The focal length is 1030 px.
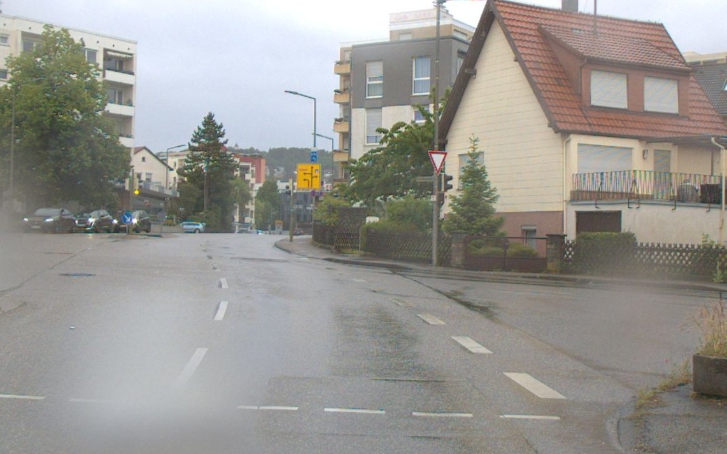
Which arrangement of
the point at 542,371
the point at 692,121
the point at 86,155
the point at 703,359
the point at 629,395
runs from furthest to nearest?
the point at 86,155
the point at 692,121
the point at 542,371
the point at 629,395
the point at 703,359

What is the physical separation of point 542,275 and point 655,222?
5.24m

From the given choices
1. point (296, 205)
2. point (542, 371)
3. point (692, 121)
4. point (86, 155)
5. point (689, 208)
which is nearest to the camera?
point (542, 371)

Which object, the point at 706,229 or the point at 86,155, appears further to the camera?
the point at 86,155

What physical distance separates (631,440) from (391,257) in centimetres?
2791

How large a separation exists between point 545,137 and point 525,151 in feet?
3.93

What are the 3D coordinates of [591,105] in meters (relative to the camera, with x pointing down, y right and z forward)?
(-3.97, 7.83, 35.05)

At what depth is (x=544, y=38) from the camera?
36.6 m

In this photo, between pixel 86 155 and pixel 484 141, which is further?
pixel 86 155

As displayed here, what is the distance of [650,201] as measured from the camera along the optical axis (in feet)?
103

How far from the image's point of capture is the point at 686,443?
705cm

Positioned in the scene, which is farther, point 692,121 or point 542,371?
point 692,121

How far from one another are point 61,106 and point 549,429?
69739 mm

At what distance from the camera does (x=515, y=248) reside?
3294 centimetres

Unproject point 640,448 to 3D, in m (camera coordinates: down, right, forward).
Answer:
(1.46, 1.91, 7.05)

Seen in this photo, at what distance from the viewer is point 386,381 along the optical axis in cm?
982

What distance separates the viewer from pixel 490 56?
123 feet

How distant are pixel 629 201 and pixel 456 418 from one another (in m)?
24.4

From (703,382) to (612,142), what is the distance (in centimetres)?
2701

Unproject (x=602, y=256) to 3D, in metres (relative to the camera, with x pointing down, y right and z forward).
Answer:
(0.82, 6.99, 29.95)

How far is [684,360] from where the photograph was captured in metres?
9.66

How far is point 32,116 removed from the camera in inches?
2751

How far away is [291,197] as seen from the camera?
52420mm
